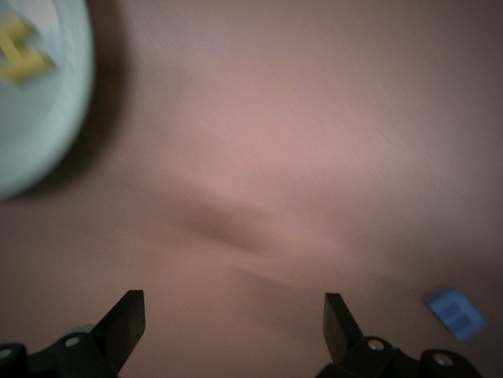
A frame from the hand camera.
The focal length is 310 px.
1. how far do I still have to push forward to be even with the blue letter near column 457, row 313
About 6 cm.
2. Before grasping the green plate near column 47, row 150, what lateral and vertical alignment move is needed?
12 cm to the left and 9 cm up.
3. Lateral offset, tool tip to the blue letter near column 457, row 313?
16 cm to the right.
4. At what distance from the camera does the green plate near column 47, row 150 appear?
About 19 cm.
